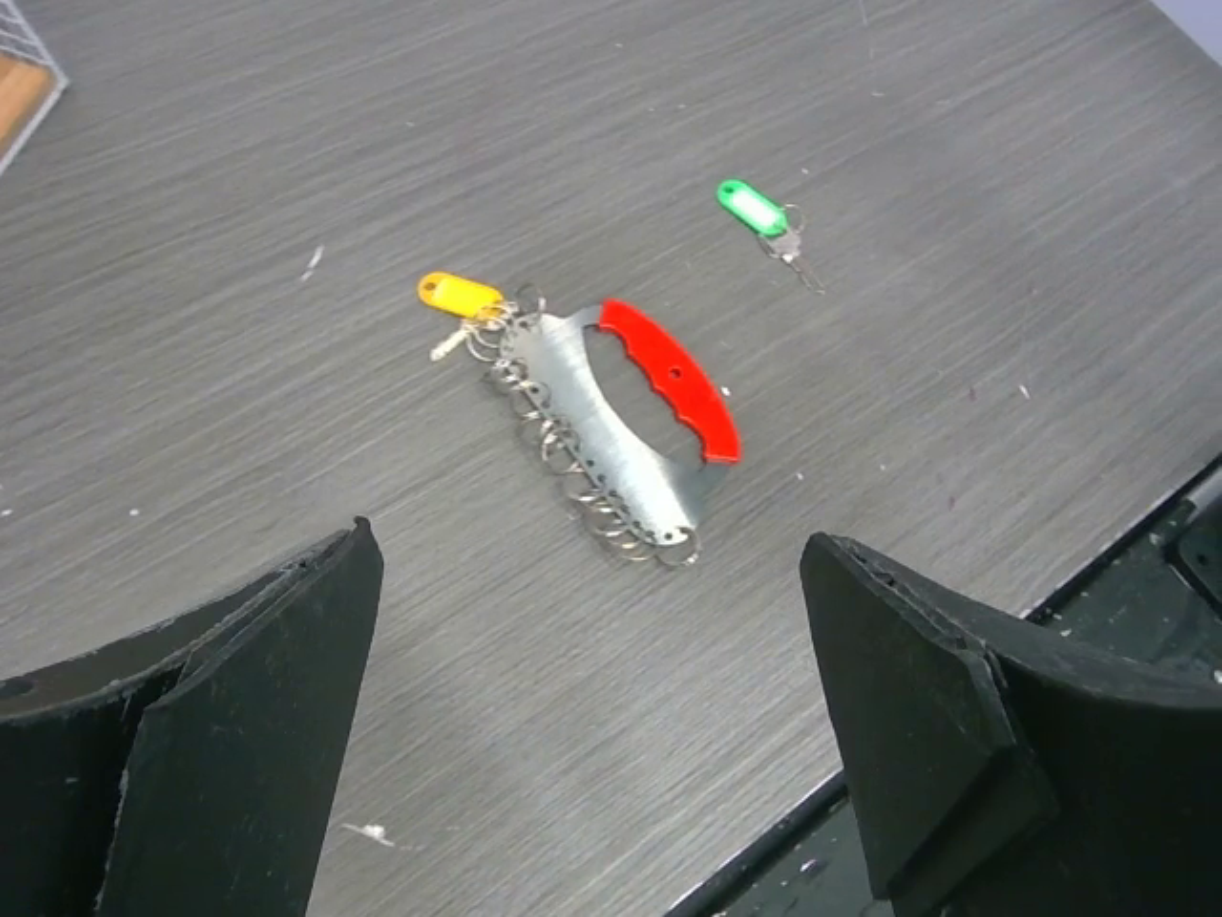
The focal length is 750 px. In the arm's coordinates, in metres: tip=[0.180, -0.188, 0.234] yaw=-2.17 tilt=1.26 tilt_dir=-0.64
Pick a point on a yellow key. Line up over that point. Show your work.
Yellow key: at (451, 295)
Going straight down, the gripper lands at: (541, 677)
Gap right in the image ~ -0.056 m
Gap up in the image ~ 0.201 m
Image right, in the arm's axes = (cos(yaw), sin(yaw)) = (cos(-2.17), sin(-2.17)) = (-0.564, -0.826)
Image up, in the arm's axes = (-sin(yaw), cos(yaw)) = (0.826, -0.564)
Move = gap right * image right + gap up * image up = -0.056 * (-0.564, -0.826) + 0.201 * (0.826, -0.564) = (0.198, -0.067) m
Target = tip + move = (0.180, -0.188) + (0.198, -0.067) = (0.378, -0.255) m
Length of the move = sqrt(0.198**2 + (-0.067)**2) = 0.209 m
Lined up already (within 0.02 m)? 0.209 >= 0.02, so no
